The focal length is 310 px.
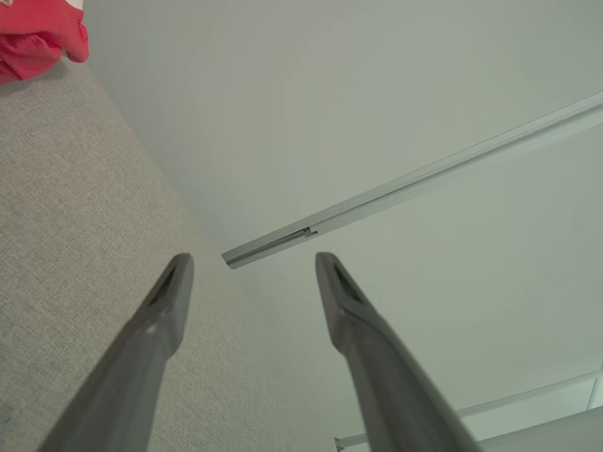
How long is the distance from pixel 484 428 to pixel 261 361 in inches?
53.18

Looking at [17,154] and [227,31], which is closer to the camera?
[17,154]

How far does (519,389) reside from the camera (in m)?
1.236

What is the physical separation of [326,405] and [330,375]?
0.172 m

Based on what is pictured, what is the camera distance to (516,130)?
27.22 inches

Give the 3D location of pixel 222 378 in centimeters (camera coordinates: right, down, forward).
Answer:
(-8.0, 15.4, 31.2)

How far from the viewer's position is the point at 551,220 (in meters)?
0.836

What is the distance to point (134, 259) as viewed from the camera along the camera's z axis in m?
0.253

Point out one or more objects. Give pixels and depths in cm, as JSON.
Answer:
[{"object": "garment", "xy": [4, 43], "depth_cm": 15.3}]

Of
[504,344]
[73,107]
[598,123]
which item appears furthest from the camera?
[504,344]

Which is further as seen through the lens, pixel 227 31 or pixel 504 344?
pixel 504 344

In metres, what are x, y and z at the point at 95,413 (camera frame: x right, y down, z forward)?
(-0.039, 0.036, 0.055)

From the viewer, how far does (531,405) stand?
50.19 inches

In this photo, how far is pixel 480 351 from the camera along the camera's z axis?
3.625 feet

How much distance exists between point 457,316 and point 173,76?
39.52 inches

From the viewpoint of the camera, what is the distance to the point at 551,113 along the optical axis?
0.692 meters

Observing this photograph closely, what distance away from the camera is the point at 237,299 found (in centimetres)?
44.3

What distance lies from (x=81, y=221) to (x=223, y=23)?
49.4cm
